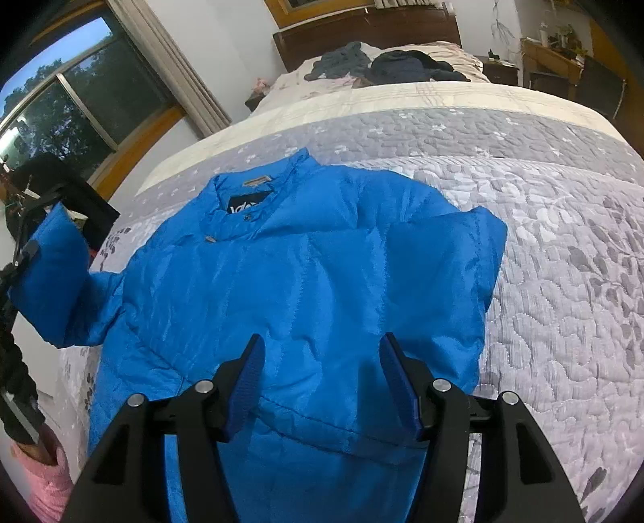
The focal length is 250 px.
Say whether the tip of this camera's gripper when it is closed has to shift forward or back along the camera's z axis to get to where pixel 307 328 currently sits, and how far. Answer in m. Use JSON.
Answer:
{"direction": "forward", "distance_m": 0.038}

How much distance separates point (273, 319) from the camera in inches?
7.05

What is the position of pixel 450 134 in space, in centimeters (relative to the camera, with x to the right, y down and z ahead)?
(16.5, -17.9, 25.2)

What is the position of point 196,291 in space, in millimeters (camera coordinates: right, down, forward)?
(-126, 19, 221)

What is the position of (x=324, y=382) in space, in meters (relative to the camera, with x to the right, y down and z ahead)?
(0.001, 0.070, 0.146)

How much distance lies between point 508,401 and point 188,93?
91.11 inches

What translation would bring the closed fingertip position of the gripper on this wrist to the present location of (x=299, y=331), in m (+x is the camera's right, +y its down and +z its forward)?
(-0.018, 0.005, 0.039)

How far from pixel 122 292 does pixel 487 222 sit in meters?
0.429

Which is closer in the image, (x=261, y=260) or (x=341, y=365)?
(x=341, y=365)

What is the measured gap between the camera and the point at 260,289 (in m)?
0.196

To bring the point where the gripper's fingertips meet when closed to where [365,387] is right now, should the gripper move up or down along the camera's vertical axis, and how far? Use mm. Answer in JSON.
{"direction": "down", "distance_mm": 32}

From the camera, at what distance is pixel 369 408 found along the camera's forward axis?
126mm

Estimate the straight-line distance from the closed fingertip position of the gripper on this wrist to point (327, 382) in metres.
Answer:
0.037

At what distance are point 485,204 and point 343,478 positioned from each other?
249 millimetres

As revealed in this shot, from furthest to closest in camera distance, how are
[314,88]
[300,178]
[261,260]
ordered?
1. [314,88]
2. [300,178]
3. [261,260]

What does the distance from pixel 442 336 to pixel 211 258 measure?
0.223 metres

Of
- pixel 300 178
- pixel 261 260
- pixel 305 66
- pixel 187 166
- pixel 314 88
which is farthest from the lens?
pixel 305 66

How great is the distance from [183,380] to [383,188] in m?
0.255

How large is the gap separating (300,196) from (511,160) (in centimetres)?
24.9

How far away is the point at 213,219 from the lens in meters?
0.297

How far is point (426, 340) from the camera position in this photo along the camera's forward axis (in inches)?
4.69

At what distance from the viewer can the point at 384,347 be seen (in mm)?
108

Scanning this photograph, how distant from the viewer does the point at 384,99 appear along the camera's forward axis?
0.364m

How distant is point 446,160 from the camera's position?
23.1 centimetres

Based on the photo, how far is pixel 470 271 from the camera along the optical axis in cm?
12.0

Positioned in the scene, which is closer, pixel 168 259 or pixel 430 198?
pixel 430 198

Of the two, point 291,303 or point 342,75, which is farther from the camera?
point 342,75
